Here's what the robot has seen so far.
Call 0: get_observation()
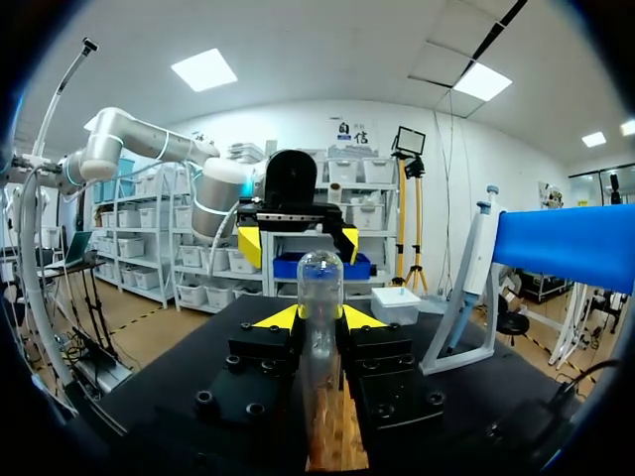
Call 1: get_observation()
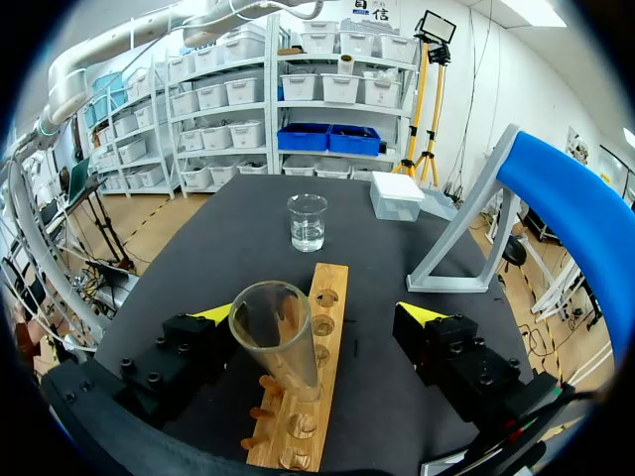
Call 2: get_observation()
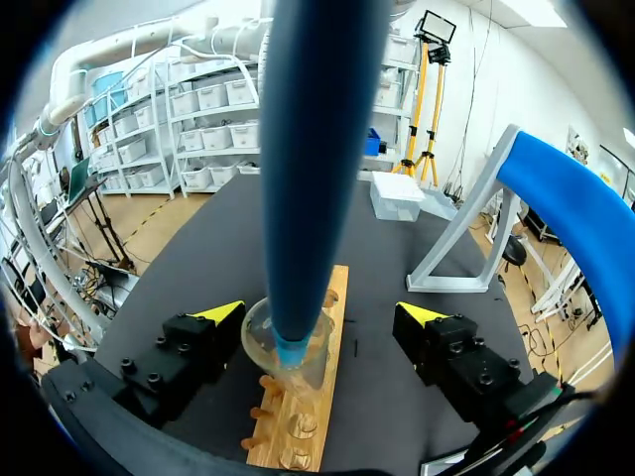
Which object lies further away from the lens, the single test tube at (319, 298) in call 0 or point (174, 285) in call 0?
point (174, 285) in call 0
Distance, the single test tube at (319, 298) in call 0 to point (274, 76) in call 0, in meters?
around 2.49 m
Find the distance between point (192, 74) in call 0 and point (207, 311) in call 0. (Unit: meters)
around 2.65 m
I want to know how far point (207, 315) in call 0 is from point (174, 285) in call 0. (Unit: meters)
around 0.53 m
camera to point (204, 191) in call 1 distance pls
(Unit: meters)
around 2.05 m
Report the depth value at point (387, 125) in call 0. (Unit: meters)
around 2.29 m
